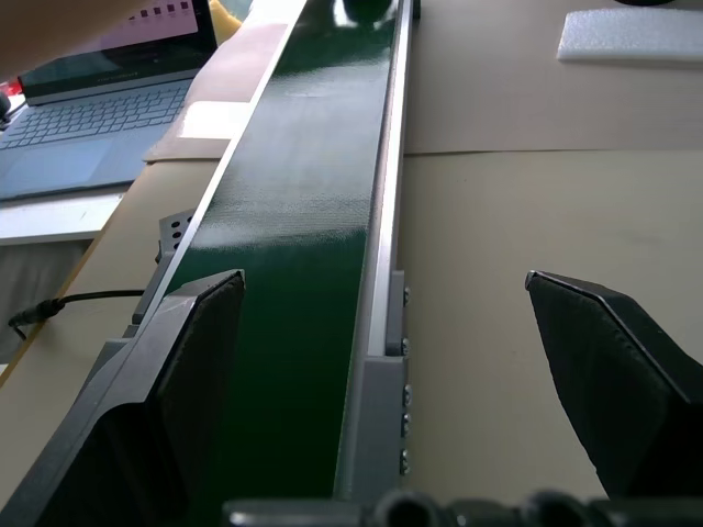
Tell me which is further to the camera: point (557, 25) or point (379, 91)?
point (557, 25)

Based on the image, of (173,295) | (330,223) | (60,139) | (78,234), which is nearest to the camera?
(173,295)

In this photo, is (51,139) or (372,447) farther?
(51,139)

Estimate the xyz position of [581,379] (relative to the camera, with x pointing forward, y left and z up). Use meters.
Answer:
(0.081, -0.044, -0.022)

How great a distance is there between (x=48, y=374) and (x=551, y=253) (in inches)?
10.90

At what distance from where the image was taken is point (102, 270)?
0.264 m

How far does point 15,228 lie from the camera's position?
40.0 centimetres

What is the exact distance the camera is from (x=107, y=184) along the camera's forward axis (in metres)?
0.413

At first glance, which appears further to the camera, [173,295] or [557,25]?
[557,25]

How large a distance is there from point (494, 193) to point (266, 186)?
147 millimetres

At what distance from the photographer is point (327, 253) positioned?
17.3 centimetres

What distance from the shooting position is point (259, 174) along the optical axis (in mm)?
214

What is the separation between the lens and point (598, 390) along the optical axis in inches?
2.96

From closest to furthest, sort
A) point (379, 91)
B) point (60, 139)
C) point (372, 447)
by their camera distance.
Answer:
point (372, 447), point (379, 91), point (60, 139)

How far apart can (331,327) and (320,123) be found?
5.17 inches

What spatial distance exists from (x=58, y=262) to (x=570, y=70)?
1.556ft

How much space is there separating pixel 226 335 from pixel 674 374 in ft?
0.254

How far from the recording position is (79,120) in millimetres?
520

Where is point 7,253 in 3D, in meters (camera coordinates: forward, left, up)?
(0.404, 0.325, 0.011)

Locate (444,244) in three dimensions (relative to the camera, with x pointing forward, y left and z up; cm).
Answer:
(24.9, -5.4, 1.2)

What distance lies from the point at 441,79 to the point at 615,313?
34.6 cm

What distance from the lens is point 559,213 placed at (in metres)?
0.255

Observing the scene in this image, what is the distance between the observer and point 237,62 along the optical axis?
413mm
